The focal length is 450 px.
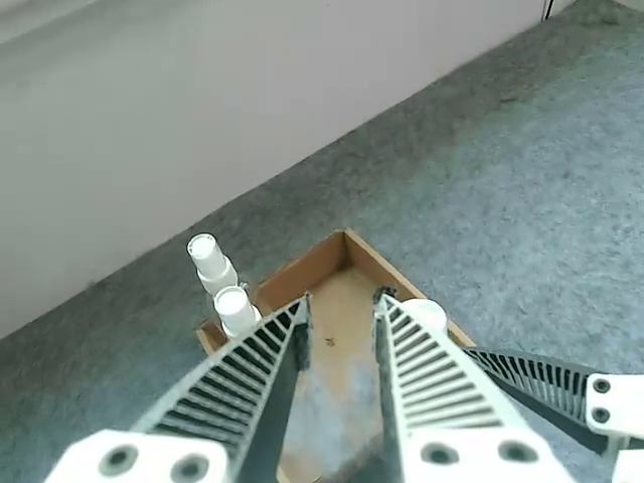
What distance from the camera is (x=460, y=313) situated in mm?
364

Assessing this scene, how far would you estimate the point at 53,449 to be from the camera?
1.214 feet

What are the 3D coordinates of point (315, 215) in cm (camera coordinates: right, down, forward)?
(-0.6, -2.7, 47.2)

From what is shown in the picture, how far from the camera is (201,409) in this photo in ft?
0.296

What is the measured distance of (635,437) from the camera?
0.495ft

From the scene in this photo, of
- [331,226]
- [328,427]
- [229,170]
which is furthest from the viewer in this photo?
[229,170]

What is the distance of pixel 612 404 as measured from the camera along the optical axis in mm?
156

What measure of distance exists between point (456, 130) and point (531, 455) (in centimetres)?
47.5

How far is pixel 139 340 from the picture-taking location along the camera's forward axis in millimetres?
421

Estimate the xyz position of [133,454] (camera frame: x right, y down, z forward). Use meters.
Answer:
(-0.031, 0.035, 0.075)

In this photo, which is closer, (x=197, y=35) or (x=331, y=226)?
(x=197, y=35)

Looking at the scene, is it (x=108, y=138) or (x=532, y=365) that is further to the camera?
(x=108, y=138)

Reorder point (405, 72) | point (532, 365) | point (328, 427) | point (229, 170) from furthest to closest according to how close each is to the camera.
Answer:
point (405, 72)
point (229, 170)
point (328, 427)
point (532, 365)

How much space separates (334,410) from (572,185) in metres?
0.294

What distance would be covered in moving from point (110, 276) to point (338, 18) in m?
0.357

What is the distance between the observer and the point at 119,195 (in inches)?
17.49

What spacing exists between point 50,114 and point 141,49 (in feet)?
0.298

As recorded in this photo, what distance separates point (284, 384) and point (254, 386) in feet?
0.049

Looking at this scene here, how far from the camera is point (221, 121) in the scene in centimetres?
45.6

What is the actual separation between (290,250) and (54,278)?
23.8 centimetres

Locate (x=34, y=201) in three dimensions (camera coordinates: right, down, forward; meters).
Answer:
(-0.255, -0.035, 0.406)

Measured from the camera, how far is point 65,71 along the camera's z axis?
361mm

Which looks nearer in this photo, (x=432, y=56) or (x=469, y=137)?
(x=469, y=137)
